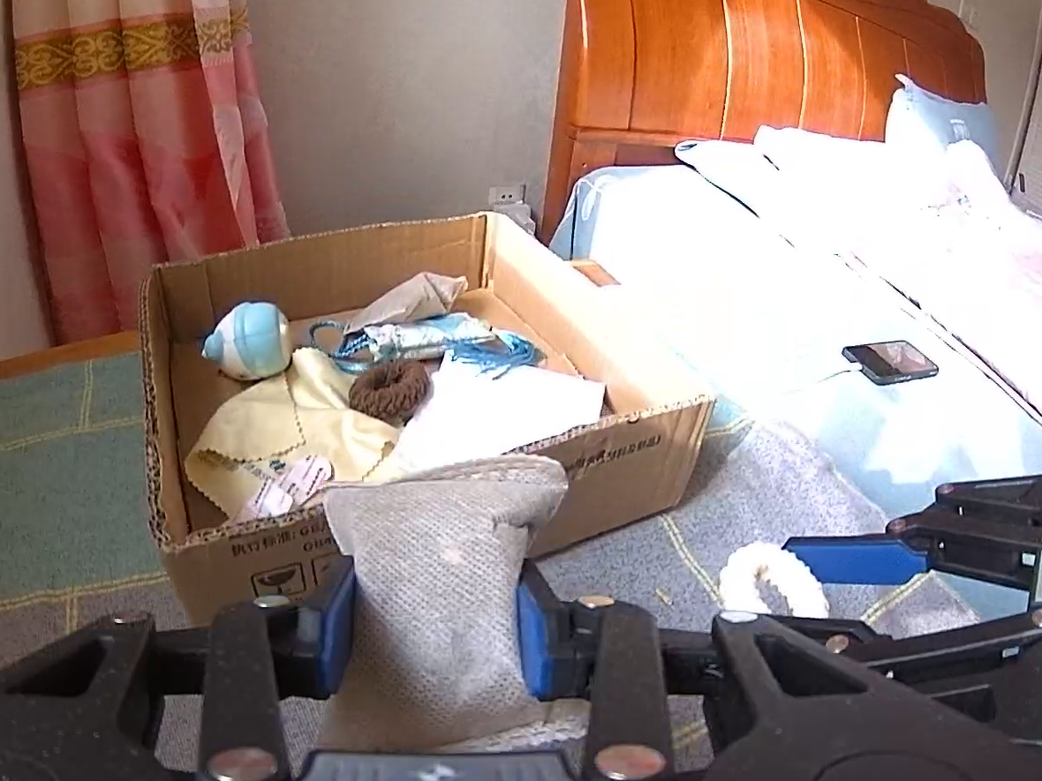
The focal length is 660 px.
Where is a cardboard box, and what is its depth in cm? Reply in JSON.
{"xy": [621, 460], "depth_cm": 28.5}
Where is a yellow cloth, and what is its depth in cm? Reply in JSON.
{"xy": [285, 433], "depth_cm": 33.6}
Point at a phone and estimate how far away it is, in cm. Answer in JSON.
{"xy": [890, 363], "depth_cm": 69.0}
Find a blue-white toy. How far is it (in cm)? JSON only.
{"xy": [250, 341], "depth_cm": 36.3}
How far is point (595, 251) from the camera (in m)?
1.166
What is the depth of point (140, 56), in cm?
63.4
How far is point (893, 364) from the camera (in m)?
0.686
